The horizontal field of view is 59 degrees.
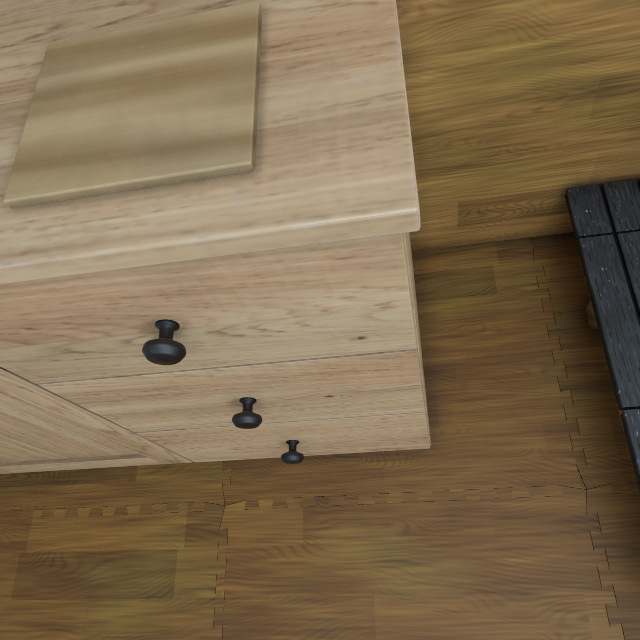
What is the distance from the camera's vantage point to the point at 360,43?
0.371m

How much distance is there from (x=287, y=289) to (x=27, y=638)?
36.37 inches

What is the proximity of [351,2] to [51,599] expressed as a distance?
1.046 meters

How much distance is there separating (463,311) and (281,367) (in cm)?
58.8

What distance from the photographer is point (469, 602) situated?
84.8 centimetres

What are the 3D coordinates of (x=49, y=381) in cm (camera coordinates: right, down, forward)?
(-28.0, 6.4, 57.9)

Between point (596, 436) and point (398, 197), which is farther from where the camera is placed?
point (596, 436)

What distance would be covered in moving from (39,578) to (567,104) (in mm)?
1163

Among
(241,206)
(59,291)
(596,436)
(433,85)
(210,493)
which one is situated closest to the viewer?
(241,206)

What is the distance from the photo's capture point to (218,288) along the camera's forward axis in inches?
16.00

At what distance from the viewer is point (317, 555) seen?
92.0cm

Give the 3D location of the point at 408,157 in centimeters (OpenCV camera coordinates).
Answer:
(5.1, -9.4, 32.3)

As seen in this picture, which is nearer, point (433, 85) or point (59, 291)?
point (59, 291)

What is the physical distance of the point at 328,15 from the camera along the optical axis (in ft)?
1.278

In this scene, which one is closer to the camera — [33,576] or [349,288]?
[349,288]

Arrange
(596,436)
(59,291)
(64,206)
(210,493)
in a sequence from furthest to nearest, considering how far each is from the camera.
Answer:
(210,493) > (596,436) > (59,291) > (64,206)

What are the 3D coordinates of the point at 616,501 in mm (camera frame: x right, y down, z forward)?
(459, 281, 865)

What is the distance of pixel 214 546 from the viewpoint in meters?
0.960

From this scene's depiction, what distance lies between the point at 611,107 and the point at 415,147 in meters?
0.277

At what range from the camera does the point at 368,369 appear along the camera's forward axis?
0.562 m

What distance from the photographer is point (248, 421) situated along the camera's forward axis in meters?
0.620

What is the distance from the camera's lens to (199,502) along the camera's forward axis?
998mm

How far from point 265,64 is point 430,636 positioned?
2.691 ft
